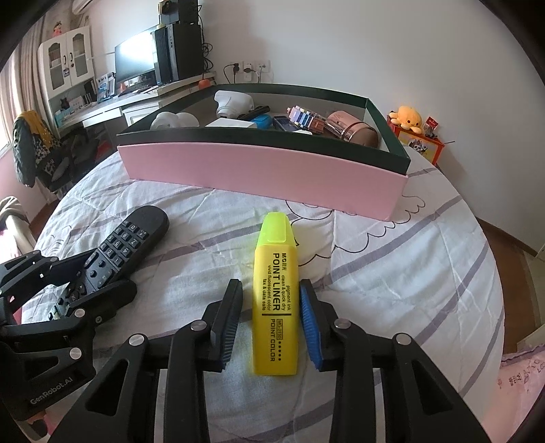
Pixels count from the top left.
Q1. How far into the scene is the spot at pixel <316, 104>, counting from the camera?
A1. 28.7 cm.

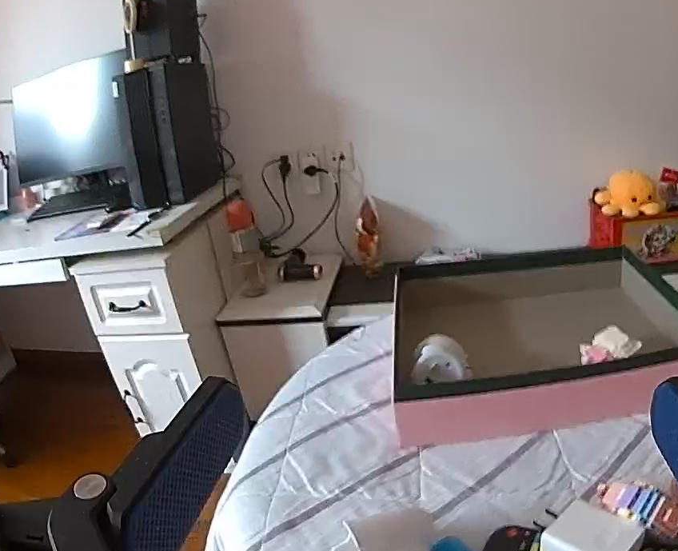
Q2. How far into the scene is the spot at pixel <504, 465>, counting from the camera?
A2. 32.4 cm.

